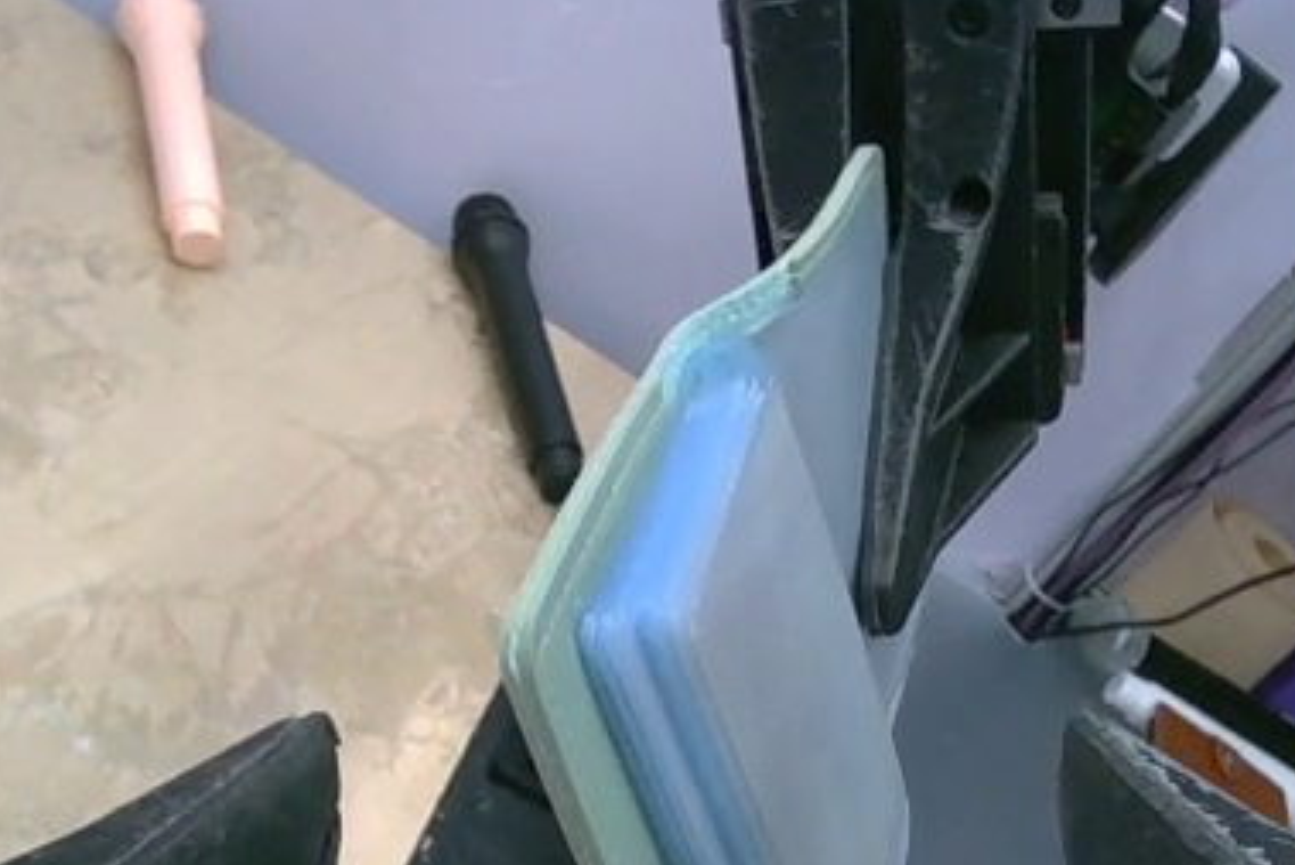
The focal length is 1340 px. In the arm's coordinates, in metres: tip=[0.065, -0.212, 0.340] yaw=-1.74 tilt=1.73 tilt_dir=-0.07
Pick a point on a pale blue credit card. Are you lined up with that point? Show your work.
Pale blue credit card: pixel (753, 685)
Spot straight below the gripper: (693, 744)
Offset right in the picture ≈ 0.008 m
Offset up in the picture ≈ 0.014 m
Picture right, in the arm's axes = (cos(yaw), sin(yaw)) = (cos(-1.74), sin(-1.74)) = (-0.168, -0.986)
Picture up, in the arm's axes = (-sin(yaw), cos(yaw)) = (0.986, -0.168)
Move = offset right × picture right + offset up × picture up = 0.008 × (-0.168, -0.986) + 0.014 × (0.986, -0.168) = (0.012, -0.010) m
Target = tip + move = (0.065, -0.212) + (0.012, -0.010) = (0.077, -0.222) m
Length of the move = √(0.012² + (-0.010)²) = 0.016 m
Lined up (within 0.02 m)? 0.016 < 0.02, so yes
